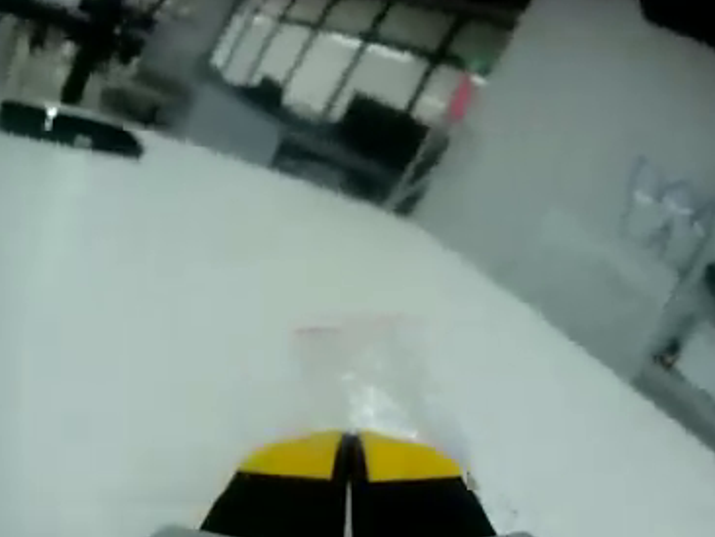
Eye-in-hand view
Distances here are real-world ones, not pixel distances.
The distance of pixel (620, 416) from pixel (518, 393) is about 23.3 centimetres.
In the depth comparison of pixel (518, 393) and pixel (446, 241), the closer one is pixel (518, 393).
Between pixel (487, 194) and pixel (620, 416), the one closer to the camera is pixel (620, 416).
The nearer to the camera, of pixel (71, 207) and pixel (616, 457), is pixel (71, 207).
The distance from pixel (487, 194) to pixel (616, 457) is 227.0 centimetres.
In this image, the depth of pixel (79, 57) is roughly 46.0 centimetres.
